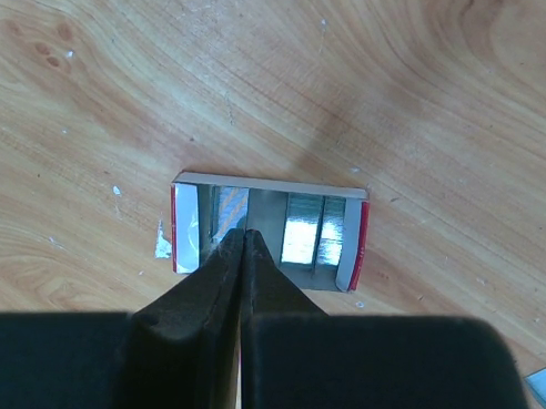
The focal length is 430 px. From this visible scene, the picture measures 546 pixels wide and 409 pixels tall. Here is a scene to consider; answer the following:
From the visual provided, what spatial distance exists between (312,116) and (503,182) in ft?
0.221

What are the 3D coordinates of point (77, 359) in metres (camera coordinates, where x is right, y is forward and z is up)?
(-0.014, 0.032, -0.011)

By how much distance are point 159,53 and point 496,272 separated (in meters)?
0.142

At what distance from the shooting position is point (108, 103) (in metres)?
0.149

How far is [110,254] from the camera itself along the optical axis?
0.579 feet

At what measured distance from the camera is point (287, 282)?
99 millimetres

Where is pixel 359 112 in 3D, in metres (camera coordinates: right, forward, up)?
(0.028, 0.140, 0.030)

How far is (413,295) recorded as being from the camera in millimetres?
168

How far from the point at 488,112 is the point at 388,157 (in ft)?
0.110

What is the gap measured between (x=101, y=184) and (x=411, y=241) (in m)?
0.117

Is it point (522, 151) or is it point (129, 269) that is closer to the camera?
point (522, 151)

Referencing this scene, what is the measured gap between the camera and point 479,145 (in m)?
0.140

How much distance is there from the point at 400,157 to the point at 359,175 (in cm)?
1.5

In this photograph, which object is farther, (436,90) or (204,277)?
(436,90)

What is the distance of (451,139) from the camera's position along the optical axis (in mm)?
140

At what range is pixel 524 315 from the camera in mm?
165

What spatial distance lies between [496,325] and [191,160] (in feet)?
0.433

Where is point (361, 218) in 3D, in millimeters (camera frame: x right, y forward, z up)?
(30, 149, -5)

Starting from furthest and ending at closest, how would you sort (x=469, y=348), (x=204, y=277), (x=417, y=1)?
1. (x=417, y=1)
2. (x=204, y=277)
3. (x=469, y=348)

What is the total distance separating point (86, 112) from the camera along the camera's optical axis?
151 millimetres

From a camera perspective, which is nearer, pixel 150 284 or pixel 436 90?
pixel 436 90

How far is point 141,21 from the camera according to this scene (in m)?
0.136

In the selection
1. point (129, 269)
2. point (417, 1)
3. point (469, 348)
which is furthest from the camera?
point (129, 269)
